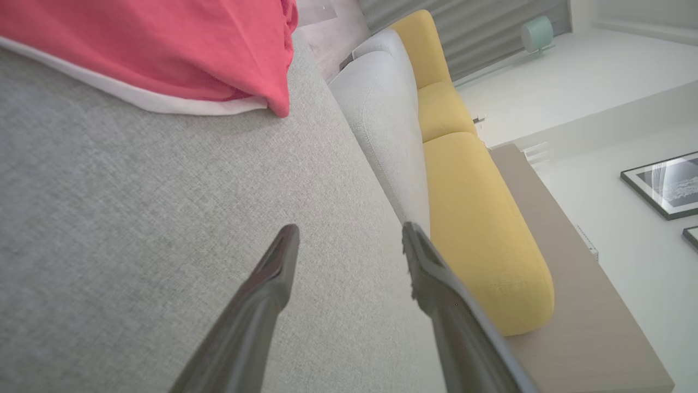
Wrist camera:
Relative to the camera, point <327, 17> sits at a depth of 70 inches.
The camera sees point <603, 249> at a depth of 48 inches.
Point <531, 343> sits 35 inches from the camera.
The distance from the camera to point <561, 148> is 70 inches.
